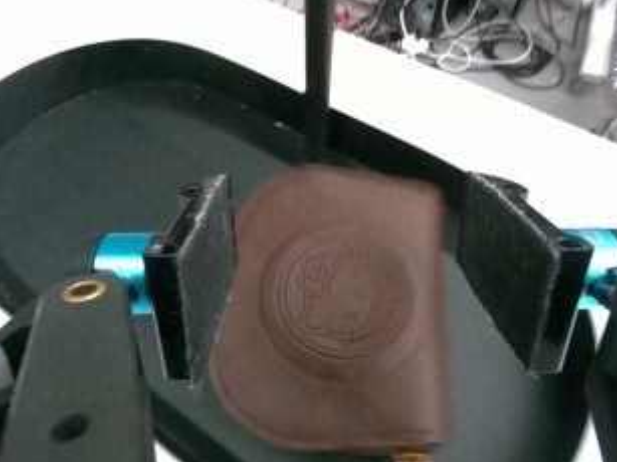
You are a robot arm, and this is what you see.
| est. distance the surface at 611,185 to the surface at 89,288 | 249 millimeters. |
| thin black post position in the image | 320,75 |
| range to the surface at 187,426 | 157 millimeters. |
